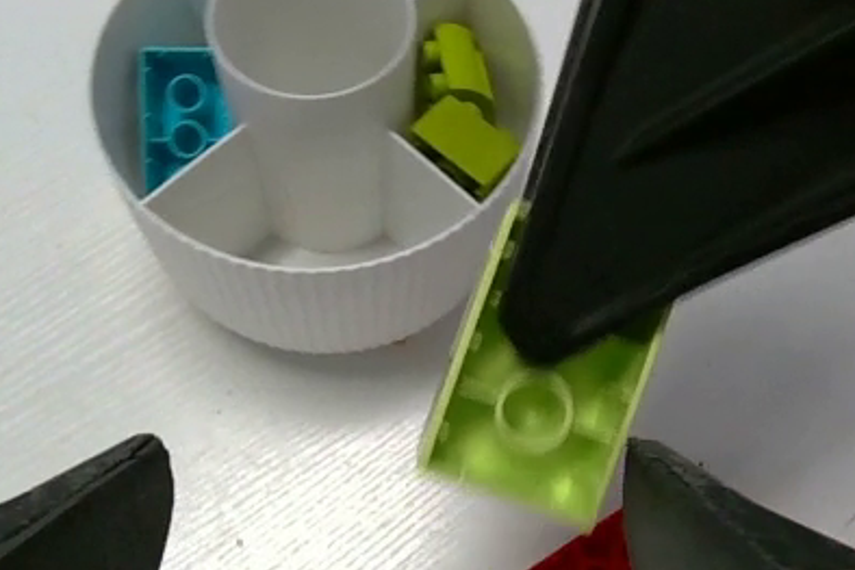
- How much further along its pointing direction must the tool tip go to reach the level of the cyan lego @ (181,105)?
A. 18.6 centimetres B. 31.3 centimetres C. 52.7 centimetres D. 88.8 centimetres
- A
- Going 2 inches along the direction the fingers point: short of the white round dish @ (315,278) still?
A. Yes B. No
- A
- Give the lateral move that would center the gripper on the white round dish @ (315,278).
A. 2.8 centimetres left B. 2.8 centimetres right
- A
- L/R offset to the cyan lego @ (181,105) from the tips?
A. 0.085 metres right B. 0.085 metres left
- B
